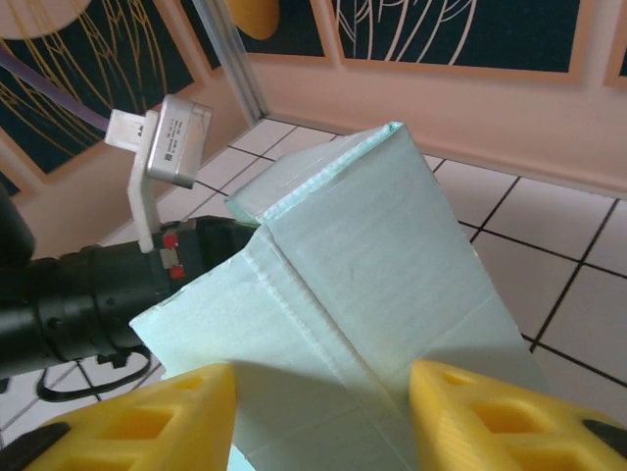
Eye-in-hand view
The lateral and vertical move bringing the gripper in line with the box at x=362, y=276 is 0.9 cm to the right and 2.5 cm up.
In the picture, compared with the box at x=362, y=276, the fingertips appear lower.
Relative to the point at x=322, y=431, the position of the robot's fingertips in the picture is higher.
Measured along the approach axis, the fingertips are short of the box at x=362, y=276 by 0.8 cm.
